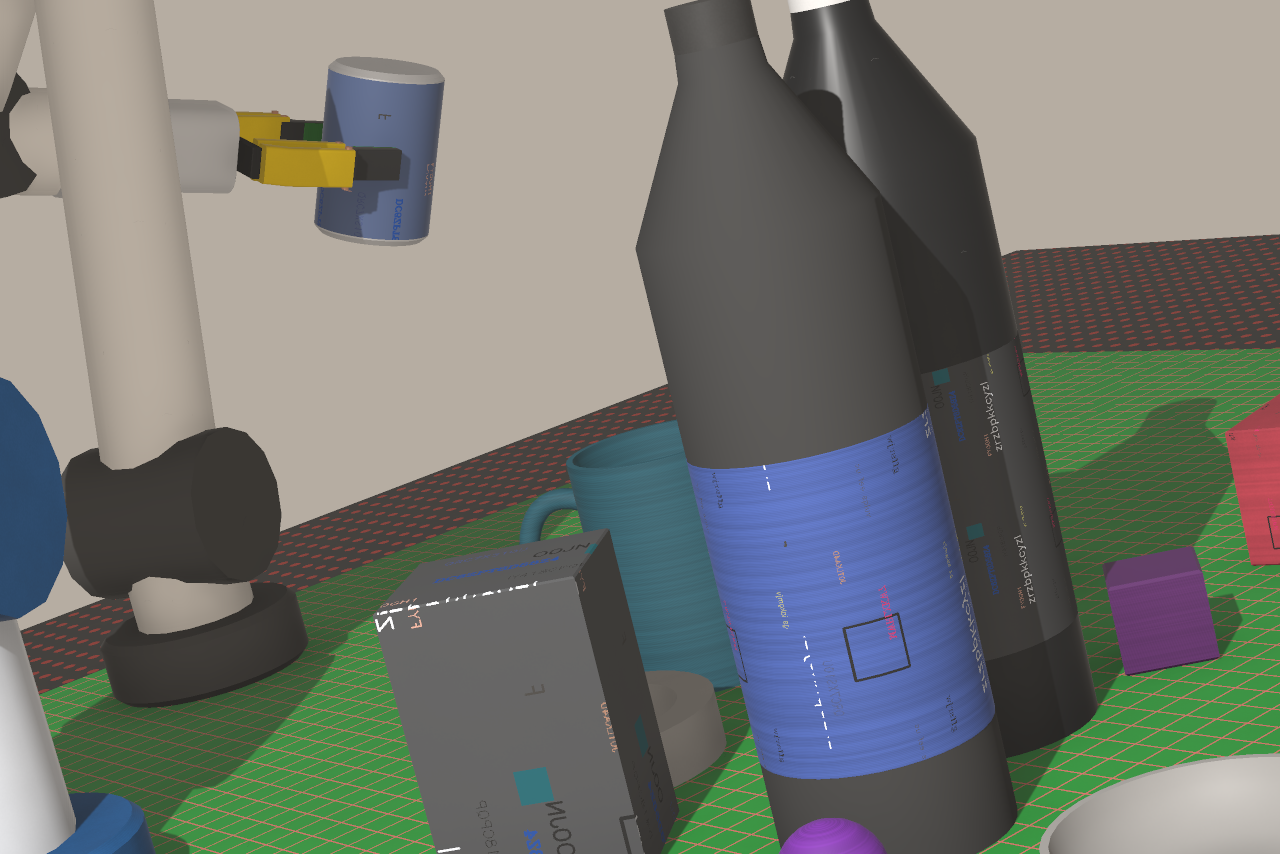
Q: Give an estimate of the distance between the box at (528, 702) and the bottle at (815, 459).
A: 15.7 centimeters
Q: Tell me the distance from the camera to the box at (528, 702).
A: 96.2 centimeters
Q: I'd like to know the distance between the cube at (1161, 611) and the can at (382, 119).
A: 73.2 centimeters
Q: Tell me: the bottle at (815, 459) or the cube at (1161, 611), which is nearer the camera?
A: The bottle
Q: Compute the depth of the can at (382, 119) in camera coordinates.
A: 162.7 centimeters
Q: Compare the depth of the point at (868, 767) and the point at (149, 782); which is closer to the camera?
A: The point at (868, 767)
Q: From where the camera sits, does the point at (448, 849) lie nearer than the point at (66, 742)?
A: Yes
